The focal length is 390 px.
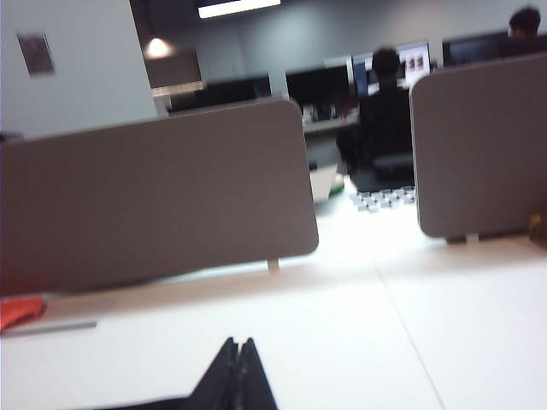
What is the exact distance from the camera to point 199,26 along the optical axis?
435.4 cm

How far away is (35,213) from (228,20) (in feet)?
13.407

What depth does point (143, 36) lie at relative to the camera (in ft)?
14.262

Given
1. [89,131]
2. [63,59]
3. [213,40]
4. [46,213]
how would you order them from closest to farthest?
[89,131] < [46,213] < [63,59] < [213,40]

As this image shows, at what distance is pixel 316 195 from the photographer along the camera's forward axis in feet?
3.812

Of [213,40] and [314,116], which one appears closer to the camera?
[314,116]

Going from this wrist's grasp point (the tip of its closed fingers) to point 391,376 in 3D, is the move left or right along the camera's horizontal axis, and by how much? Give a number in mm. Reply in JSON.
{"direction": "right", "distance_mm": 147}

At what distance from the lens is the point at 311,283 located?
2.401 feet

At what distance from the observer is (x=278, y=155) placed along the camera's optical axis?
0.729m

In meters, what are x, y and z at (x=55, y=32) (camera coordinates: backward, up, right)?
(-1.939, 0.856, -1.107)

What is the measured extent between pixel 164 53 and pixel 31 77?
2.859 meters

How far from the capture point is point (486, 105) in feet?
2.279

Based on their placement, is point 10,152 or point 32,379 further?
point 10,152

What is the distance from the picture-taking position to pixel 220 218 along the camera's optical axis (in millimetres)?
771

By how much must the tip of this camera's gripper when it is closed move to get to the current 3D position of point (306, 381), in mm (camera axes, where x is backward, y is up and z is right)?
(-395, -186, 44)

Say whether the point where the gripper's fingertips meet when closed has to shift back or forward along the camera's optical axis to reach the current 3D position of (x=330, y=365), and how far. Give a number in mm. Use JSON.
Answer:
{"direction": "forward", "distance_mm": 416}

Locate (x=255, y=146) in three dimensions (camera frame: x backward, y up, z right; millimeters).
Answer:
(-723, 107, -43)

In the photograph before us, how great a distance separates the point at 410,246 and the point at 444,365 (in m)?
0.361

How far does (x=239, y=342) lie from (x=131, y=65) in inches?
85.72

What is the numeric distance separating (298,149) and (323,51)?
12.998ft

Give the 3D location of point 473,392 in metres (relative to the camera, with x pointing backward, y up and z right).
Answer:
(-0.433, -0.210, 0.217)

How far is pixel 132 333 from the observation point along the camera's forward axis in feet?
2.177

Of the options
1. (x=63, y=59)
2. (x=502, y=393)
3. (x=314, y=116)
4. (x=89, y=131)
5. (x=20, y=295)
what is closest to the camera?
(x=502, y=393)

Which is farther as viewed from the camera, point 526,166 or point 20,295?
point 20,295

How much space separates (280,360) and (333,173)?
0.829 meters

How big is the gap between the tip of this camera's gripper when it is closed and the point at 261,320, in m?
0.562

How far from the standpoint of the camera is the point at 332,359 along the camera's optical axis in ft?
1.714
